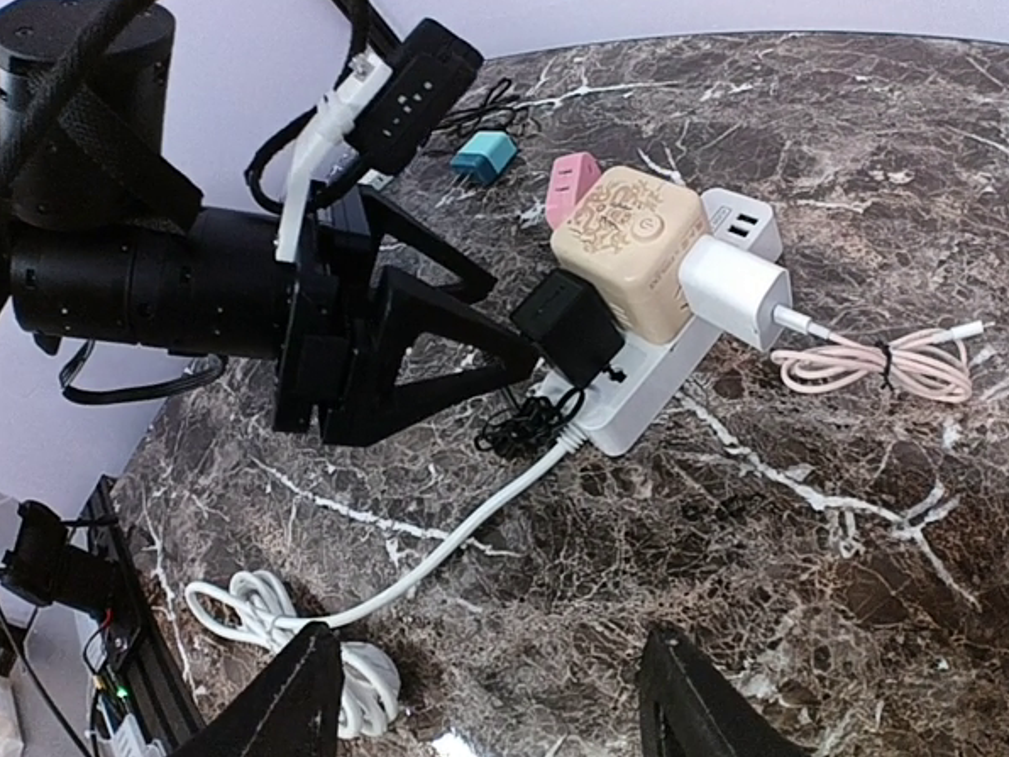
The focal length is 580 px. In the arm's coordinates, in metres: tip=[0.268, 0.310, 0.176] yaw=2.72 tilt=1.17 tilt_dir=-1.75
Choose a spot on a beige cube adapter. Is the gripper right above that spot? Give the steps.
Beige cube adapter: at (625, 239)
Going straight down, the gripper lands at: (694, 692)
Gap right in the image ≈ 0.023 m, ignoring height (the point only appears left of the landing spot because of the viewpoint)
Gap up in the image ≈ 0.170 m
Image right, in the arm's axes = (cos(yaw), sin(yaw)) = (cos(2.72), sin(2.72)) = (-0.912, 0.409)
Image up, in the arm's axes = (-sin(yaw), cos(yaw)) = (-0.409, -0.912)
Move = gap right · image right + gap up · image up = 0.023 · (-0.912, 0.409) + 0.170 · (-0.409, -0.912) = (-0.091, -0.146) m
Target = tip + move = (0.268, 0.310) + (-0.091, -0.146) = (0.177, 0.164) m
Length of the move = √((-0.091)² + (-0.146)²) = 0.172 m
Lined up (within 0.02 m)? 0.172 ≥ 0.02, so no
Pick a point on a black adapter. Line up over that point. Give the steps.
Black adapter: at (564, 315)
Going straight down, the gripper lands at: (694, 692)
Gap right in the image ≈ -0.015 m
Gap up in the image ≈ 0.155 m
Image right, in the arm's axes = (cos(yaw), sin(yaw)) = (cos(2.72), sin(2.72)) = (-0.912, 0.409)
Image up, in the arm's axes = (-sin(yaw), cos(yaw)) = (-0.409, -0.912)
Move = gap right · image right + gap up · image up = -0.015 · (-0.912, 0.409) + 0.155 · (-0.409, -0.912) = (-0.050, -0.147) m
Target = tip + move = (0.268, 0.310) + (-0.050, -0.147) = (0.218, 0.163) m
Length of the move = √((-0.050)² + (-0.147)²) = 0.155 m
Lined up before the move (within 0.02 m)? 0.155 ≥ 0.02, so no
